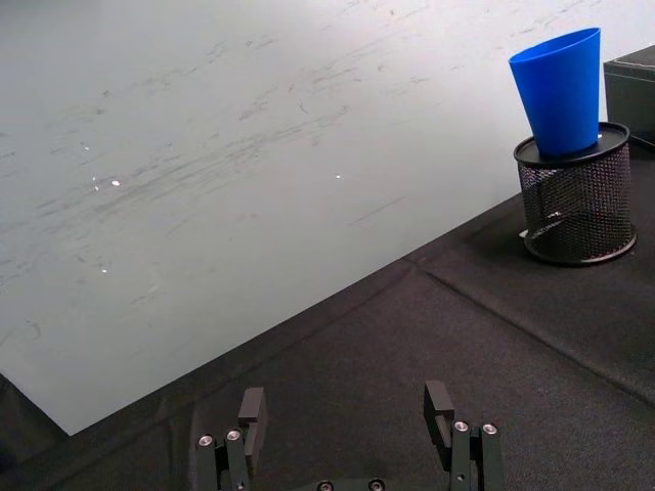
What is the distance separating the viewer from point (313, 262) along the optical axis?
2.451 feet

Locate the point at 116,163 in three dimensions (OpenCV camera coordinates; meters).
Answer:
(-0.318, -0.114, 0.598)

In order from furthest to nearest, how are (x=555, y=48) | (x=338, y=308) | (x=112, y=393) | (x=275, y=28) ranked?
(x=112, y=393) > (x=275, y=28) > (x=338, y=308) > (x=555, y=48)

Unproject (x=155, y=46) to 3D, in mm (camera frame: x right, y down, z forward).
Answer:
(-246, -273, 565)

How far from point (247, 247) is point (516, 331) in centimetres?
48.7

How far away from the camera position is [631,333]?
27.0 cm

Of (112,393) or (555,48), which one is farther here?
(112,393)

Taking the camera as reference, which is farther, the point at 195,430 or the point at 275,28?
the point at 275,28

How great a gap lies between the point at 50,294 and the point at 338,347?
0.514 meters

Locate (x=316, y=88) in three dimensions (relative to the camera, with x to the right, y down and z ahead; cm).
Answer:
(-2.0, -24.3, 64.8)

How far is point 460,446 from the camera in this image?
5.49 inches

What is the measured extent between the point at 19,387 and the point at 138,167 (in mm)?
421

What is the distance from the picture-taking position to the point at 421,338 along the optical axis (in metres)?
0.344

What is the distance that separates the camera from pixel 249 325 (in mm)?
750

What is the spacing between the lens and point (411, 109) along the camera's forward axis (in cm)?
70.7

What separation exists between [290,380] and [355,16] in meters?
0.553

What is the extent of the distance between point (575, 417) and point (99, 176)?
63.9 cm

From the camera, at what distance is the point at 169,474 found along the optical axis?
317mm

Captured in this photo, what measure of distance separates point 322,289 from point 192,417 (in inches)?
16.85

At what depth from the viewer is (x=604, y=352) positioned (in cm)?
26.6

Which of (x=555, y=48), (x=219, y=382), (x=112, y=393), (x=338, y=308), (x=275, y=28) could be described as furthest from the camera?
(x=112, y=393)

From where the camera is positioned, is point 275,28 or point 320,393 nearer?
point 320,393

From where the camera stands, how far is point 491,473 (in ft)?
0.422
